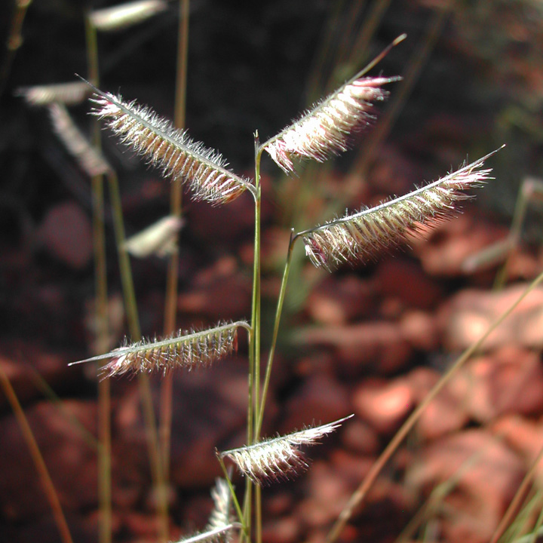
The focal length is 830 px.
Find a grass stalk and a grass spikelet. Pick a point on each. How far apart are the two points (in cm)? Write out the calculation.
Grass stalk: pixel (275, 332), depth ≈ 14.8 cm
Grass spikelet: pixel (391, 219), depth ≈ 13.3 cm
Offset in the image plane ≈ 2.7 cm
Depth offset = 14.8 - 13.3 = 1.5 cm
Total distance = sqrt(offset in the image plane^2 + depth offset^2) = sqrt(2.7^2 + 1.5^2) = 3.1 cm
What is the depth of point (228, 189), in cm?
13.5
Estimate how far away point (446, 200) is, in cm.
13.4
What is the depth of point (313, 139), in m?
0.131
